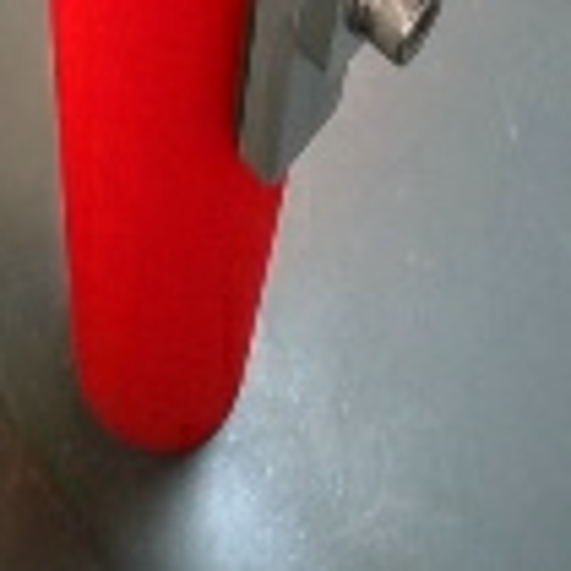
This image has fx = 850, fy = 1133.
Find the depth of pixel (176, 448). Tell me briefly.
I'd say 23 cm.
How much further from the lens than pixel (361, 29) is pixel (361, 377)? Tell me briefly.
Pixel (361, 377) is farther by 13 cm.
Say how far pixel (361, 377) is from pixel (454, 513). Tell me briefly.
Straight line: 4 cm.
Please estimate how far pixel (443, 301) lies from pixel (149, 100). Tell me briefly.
Roughly 15 cm in a straight line.
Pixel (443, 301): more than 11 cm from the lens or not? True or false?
True.
